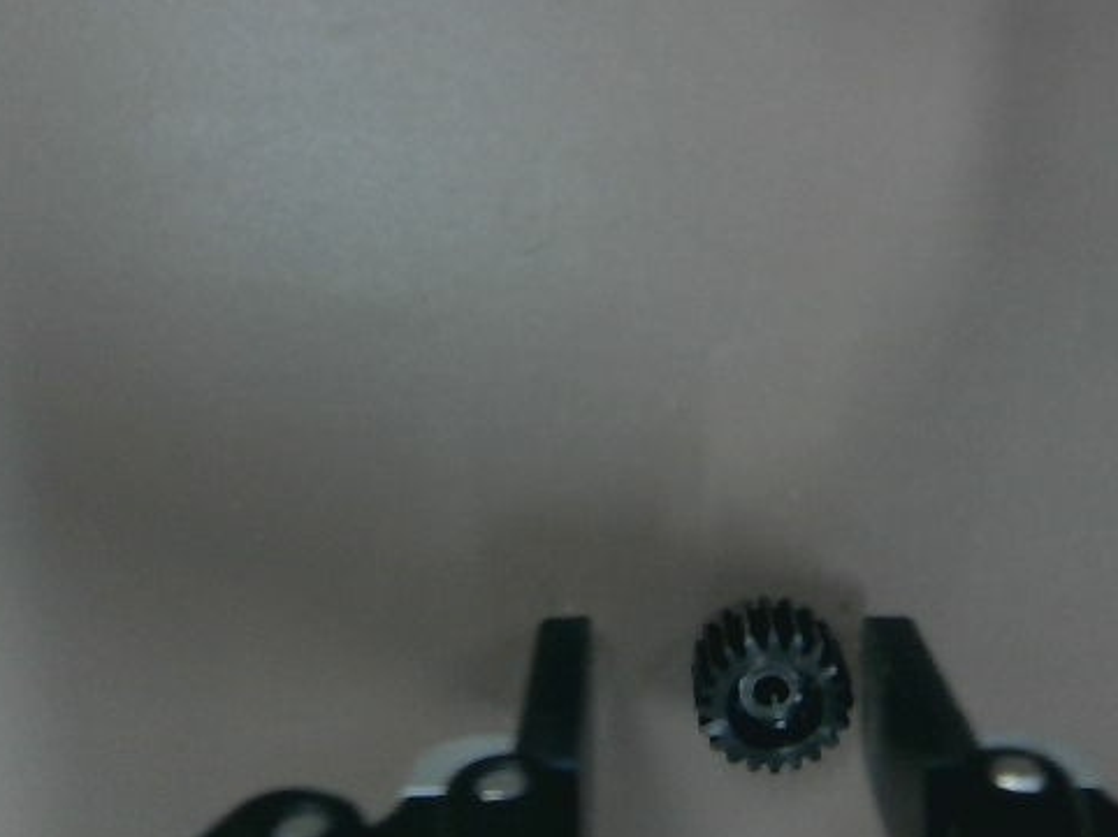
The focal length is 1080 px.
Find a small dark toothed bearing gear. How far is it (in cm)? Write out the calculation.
Pixel: (771, 689)
Endpoints: (750, 604), (791, 766)
Span in the image = √((791 − 750)² + (766 − 604)²) = 167 px
Actual span ≈ 2.3 cm
Distance = focal length × actual span ÷ span in the image = 1080 × 2.3 ÷ 167 = 14.9 cm
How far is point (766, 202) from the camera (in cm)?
14.4
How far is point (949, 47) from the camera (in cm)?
14.0
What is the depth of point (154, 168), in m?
0.143
